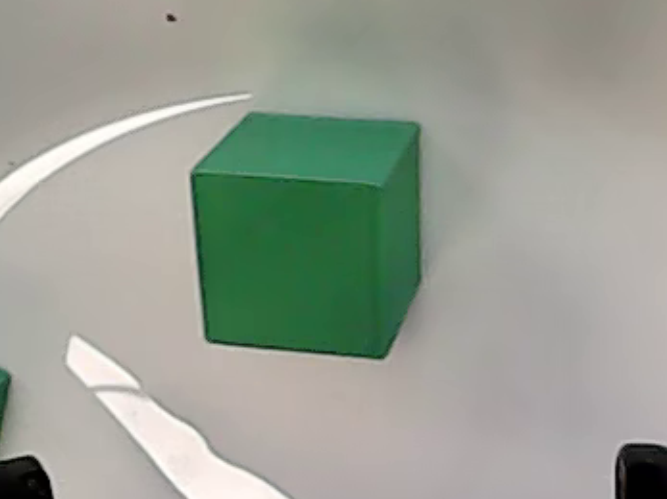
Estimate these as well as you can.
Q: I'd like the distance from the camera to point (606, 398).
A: 13.5 centimetres
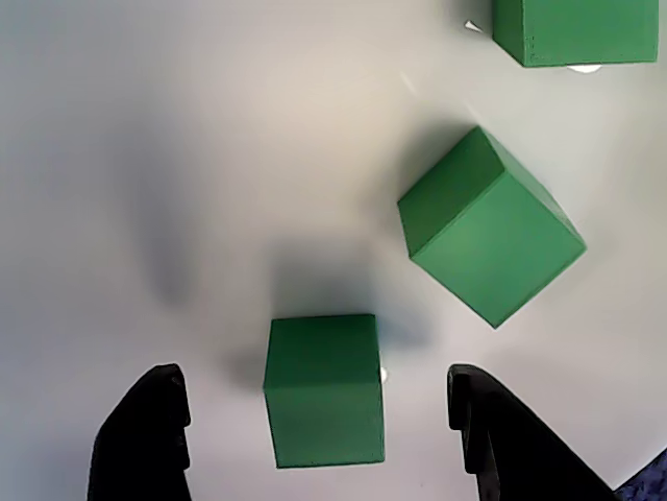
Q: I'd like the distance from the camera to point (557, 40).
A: 7.6 centimetres
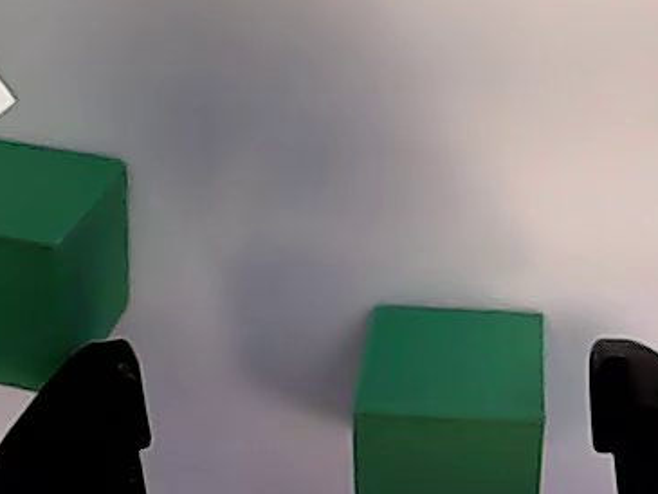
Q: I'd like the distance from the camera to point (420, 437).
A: 10.2 centimetres
